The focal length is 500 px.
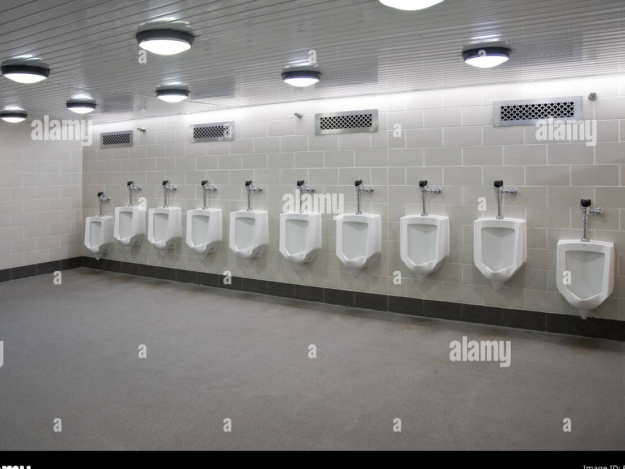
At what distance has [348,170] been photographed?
17.6 feet

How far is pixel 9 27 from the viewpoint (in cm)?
294

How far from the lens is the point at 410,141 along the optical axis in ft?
16.5

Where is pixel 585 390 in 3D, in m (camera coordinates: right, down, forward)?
(1.77, 1.01, 3.23)

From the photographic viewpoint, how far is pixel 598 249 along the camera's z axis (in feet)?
13.4

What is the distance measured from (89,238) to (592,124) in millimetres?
6533

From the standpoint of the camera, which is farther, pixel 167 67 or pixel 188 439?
pixel 167 67

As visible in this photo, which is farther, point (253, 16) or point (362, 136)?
point (362, 136)

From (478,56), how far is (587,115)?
1.48 m

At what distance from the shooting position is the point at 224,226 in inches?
247

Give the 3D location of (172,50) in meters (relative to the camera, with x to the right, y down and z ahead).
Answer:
(-0.88, -1.17, 3.14)

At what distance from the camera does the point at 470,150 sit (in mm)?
4731

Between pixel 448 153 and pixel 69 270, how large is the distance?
595 cm

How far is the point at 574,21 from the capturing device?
2824mm

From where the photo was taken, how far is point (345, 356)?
12.9ft

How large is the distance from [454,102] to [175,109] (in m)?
3.33

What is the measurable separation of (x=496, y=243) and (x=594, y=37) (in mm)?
1928

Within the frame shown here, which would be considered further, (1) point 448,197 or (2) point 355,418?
(1) point 448,197

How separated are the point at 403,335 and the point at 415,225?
3.62 feet

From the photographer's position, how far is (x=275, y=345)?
4.18 metres

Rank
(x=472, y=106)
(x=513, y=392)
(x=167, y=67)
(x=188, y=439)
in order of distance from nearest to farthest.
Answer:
1. (x=188, y=439)
2. (x=513, y=392)
3. (x=167, y=67)
4. (x=472, y=106)

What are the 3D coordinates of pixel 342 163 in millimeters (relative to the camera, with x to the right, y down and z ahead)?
(329, -771, 5401)

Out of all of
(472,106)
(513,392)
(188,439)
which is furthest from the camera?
(472,106)
